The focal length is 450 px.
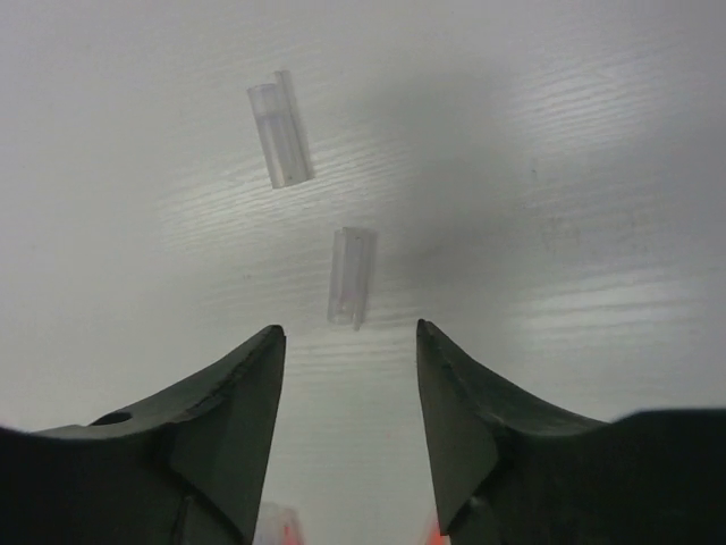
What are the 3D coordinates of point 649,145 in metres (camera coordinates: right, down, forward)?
(0.100, -0.045, 0.155)

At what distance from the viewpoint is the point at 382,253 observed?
0.617 ft

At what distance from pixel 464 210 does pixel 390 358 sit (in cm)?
7.3

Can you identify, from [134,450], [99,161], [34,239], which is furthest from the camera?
[34,239]

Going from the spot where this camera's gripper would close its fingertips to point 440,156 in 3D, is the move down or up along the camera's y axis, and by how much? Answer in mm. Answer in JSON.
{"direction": "up", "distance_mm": 65}

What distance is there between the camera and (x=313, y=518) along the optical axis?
23.9 cm

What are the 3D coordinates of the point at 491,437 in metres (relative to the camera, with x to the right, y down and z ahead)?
(0.018, 0.022, 0.062)

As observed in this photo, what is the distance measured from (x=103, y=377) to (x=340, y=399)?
135mm

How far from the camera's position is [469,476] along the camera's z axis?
0.07 m

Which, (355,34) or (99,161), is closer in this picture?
(355,34)

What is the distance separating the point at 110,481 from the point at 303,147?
0.15 meters

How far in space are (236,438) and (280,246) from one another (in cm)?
11.6

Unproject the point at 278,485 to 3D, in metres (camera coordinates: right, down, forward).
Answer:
(-0.046, 0.112, 0.238)

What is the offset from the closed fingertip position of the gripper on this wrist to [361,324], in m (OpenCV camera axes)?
(0.004, 0.002, 0.050)

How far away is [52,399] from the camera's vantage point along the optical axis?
25.7cm

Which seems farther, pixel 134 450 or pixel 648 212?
pixel 648 212

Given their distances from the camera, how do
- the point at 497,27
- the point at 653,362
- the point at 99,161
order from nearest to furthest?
the point at 497,27
the point at 653,362
the point at 99,161

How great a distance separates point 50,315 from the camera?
239 mm

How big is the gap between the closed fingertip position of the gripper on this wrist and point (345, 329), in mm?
53

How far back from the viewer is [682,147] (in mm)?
153

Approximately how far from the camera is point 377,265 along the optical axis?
190mm

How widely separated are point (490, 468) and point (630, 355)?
0.15 metres

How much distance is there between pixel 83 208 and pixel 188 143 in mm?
68

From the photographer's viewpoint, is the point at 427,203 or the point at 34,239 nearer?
the point at 427,203

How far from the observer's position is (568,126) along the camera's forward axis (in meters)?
0.16

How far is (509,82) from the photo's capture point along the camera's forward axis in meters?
0.16

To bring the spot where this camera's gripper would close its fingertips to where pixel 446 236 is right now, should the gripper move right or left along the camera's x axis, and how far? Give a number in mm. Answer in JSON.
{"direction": "right", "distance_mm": 38}
